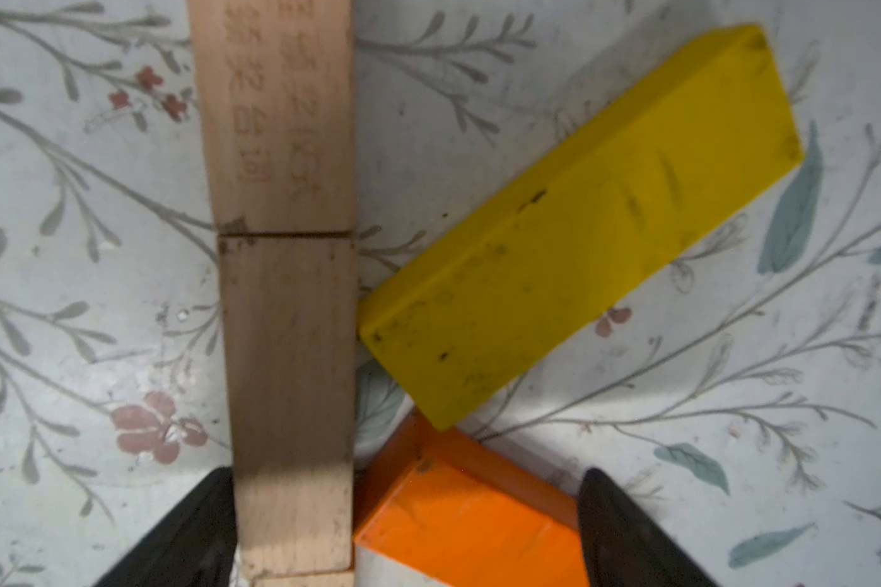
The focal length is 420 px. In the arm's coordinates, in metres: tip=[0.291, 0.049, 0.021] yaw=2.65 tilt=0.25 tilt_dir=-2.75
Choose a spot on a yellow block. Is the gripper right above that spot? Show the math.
Yellow block: at (581, 234)
Going straight down, the gripper lands at: (414, 488)
Error right in the picture ≈ 0.032 m
Error up in the picture ≈ 0.055 m
Picture right, in the arm's axes = (cos(yaw), sin(yaw)) = (cos(2.65), sin(2.65)) = (-0.882, 0.472)
Picture up, in the arm's axes = (-sin(yaw), cos(yaw)) = (-0.472, -0.882)
Move = error right × picture right + error up × picture up = 0.032 × (-0.882, 0.472) + 0.055 × (-0.472, -0.882) = (-0.054, -0.033) m
Target = tip + move = (0.291, 0.049) + (-0.054, -0.033) = (0.237, 0.016) m
Distance to move = √((-0.054)² + (-0.033)²) = 0.063 m
Lined up (within 0.02 m)? 0.063 ≥ 0.02, so no
